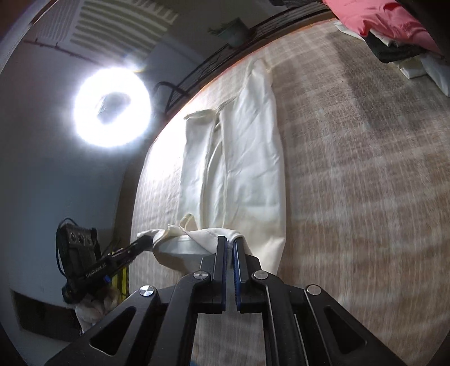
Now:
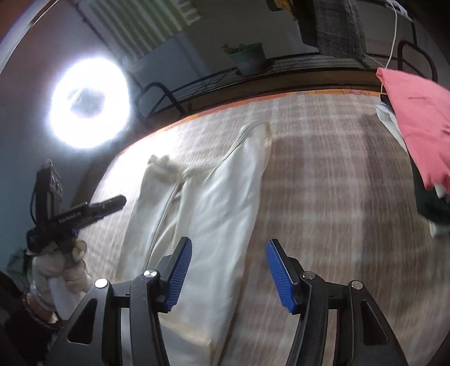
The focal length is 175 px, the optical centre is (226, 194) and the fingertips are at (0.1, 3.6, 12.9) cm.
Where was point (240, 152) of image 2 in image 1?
[251, 78]
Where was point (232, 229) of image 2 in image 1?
[262, 115]
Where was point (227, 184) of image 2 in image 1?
[250, 96]
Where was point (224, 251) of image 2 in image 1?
[262, 131]
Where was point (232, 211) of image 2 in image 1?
[259, 107]
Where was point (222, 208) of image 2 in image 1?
[252, 110]
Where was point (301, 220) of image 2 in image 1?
[305, 96]
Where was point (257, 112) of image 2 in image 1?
[255, 60]
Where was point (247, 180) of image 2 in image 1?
[261, 89]
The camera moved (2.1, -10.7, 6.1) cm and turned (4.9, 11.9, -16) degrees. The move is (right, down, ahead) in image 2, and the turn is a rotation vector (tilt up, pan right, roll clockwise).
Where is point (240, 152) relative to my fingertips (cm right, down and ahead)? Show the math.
Match in image 1: (251, 78)
Lens distortion: too large to triangulate
Depth by eye ≈ 20.4 cm
Right of the camera = (x − centre x) × depth ÷ focal length = (240 − 226) × 20.4 ÷ 175 = 1.6 cm
Down from the camera = (y − centre y) × depth ÷ focal length = (152 − 194) × 20.4 ÷ 175 = -4.9 cm
From the fingertips = (right, down, depth) − fingertips = (1.6, -4.9, 20.4) − (0.1, 3.6, 12.9) = (1.5, -8.5, 7.5) cm
If I closed now, would that point be between the fingertips? no
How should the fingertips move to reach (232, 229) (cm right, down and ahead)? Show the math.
Match in image 1: (262, 115)
Lens distortion: too large to triangulate
Depth by eye ≈ 16.8 cm
Right of the camera = (x − centre x) × depth ÷ focal length = (232 − 226) × 16.8 ÷ 175 = 0.6 cm
Down from the camera = (y − centre y) × depth ÷ focal length = (229 − 194) × 16.8 ÷ 175 = 3.4 cm
From the fingertips = (right, down, depth) − fingertips = (0.6, 3.4, 16.8) − (0.1, 3.6, 12.9) = (0.5, -0.2, 3.9) cm
If I closed now, would that point be between the fingertips? no
